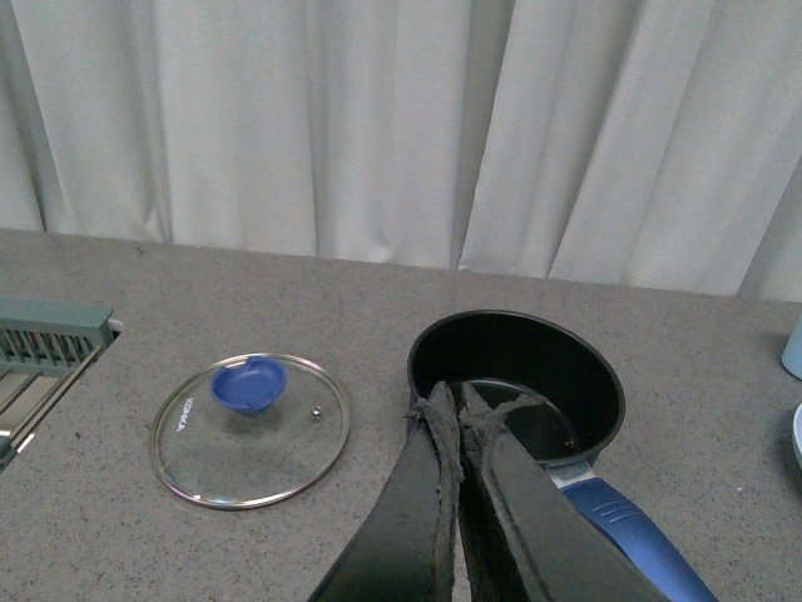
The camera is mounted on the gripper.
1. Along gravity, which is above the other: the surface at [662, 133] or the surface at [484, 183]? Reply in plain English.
The one that's higher is the surface at [662, 133].
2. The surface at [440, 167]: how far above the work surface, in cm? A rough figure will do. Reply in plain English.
The surface at [440, 167] is 15 cm above the work surface.
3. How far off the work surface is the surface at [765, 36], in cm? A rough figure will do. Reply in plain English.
Measured up from the work surface, the surface at [765, 36] is at 31 cm.
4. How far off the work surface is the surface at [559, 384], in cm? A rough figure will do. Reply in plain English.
Relative to the work surface, the height of the surface at [559, 384] is 4 cm.
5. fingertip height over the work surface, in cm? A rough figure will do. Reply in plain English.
The tool tip's height over the work surface is 28 cm.
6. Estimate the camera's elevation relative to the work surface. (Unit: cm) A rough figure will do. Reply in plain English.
The lens's height over the work surface is 35 cm.
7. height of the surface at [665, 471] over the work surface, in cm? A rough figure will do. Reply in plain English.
Relative to the work surface, the height of the surface at [665, 471] is 0 cm.
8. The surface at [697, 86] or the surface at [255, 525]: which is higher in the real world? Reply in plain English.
The one that's higher is the surface at [697, 86].
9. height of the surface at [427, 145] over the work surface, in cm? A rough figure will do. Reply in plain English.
Measured up from the work surface, the surface at [427, 145] is at 17 cm.
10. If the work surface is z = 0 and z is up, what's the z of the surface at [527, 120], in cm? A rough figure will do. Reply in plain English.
Relative to the work surface, the height of the surface at [527, 120] is 21 cm.
